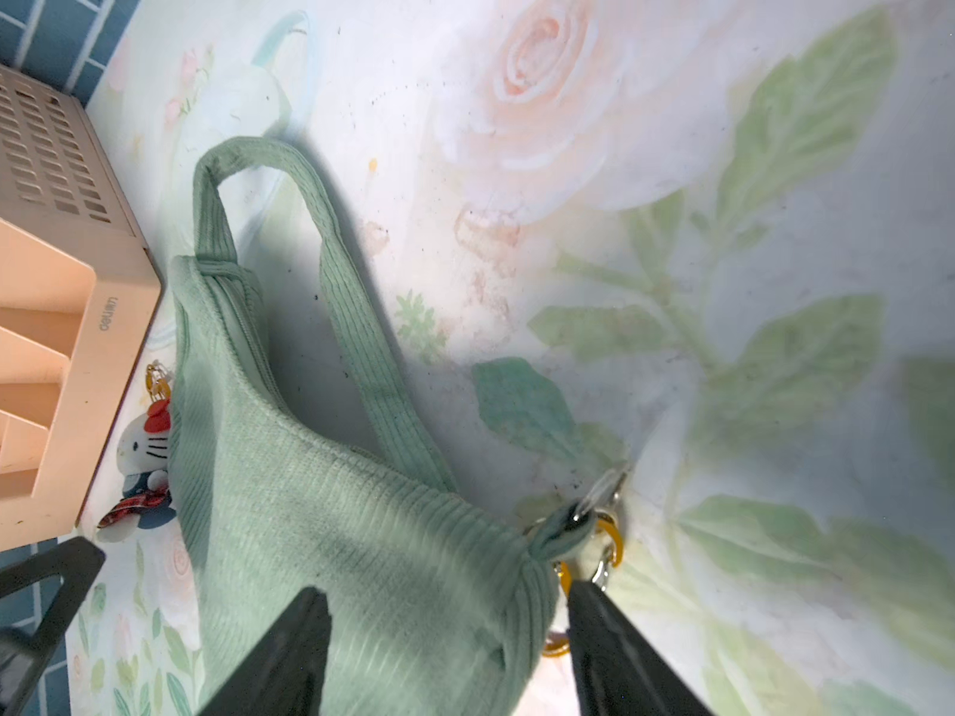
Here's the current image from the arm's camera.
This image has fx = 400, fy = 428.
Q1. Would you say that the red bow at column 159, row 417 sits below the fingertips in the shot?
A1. no

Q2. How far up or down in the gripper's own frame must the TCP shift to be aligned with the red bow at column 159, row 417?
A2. 6.5cm down

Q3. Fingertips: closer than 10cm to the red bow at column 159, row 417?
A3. no

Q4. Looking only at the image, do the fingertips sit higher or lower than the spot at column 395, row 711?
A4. higher

